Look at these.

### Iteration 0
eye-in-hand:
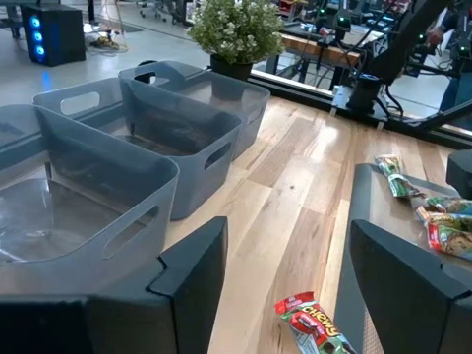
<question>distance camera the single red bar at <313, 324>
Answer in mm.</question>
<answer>225mm</answer>
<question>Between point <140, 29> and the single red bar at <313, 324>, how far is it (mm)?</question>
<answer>4173mm</answer>

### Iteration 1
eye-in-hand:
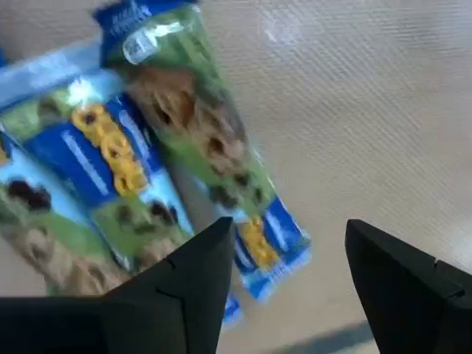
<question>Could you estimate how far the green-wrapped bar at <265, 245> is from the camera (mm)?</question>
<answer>142mm</answer>
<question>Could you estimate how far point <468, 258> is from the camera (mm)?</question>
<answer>228mm</answer>
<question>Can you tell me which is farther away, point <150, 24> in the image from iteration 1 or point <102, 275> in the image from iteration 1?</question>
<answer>point <102, 275> in the image from iteration 1</answer>

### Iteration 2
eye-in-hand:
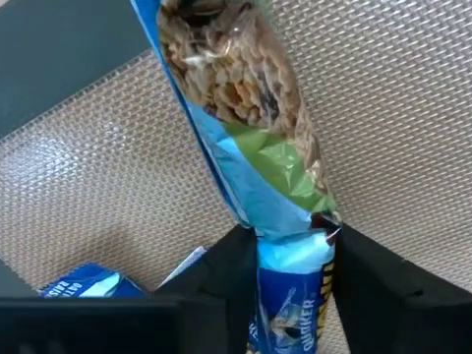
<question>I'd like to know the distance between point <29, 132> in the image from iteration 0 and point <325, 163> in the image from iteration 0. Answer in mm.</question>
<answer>384mm</answer>
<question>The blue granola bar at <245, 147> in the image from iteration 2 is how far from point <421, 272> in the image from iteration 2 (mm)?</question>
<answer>48mm</answer>

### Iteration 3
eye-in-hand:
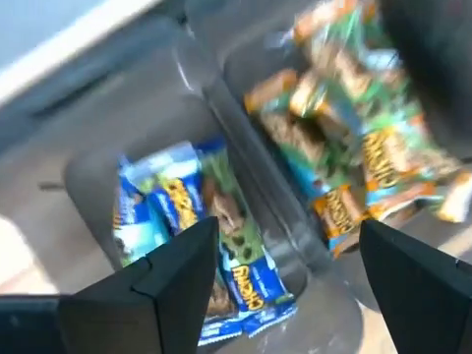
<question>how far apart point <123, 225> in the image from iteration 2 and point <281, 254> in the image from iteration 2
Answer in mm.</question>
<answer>67mm</answer>
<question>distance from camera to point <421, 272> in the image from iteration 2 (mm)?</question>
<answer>66mm</answer>
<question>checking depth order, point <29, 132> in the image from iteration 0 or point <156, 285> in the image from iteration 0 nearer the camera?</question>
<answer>point <156, 285> in the image from iteration 0</answer>
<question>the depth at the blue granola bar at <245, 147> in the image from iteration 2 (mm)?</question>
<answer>74mm</answer>
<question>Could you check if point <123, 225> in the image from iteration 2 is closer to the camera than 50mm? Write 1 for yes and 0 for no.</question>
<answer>0</answer>
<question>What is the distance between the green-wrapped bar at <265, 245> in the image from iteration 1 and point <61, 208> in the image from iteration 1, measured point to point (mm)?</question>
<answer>81mm</answer>
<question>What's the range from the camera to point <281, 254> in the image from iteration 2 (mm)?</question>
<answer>81mm</answer>
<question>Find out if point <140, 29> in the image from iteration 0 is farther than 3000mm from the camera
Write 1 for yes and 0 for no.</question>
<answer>1</answer>
